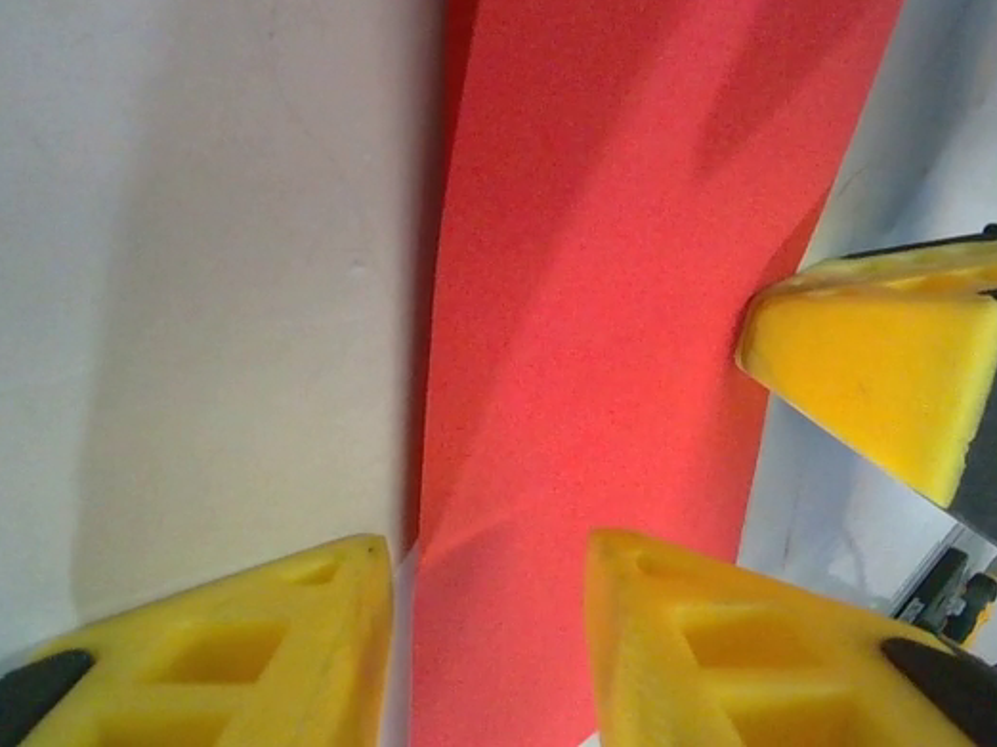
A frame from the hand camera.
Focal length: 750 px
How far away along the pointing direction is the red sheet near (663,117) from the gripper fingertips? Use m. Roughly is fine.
0.03 m.
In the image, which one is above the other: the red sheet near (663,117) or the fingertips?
The red sheet near (663,117).
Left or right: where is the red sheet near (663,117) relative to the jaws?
Right.
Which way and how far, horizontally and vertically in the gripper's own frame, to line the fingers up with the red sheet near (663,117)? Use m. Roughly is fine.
0.02 m right / 0.05 m up.
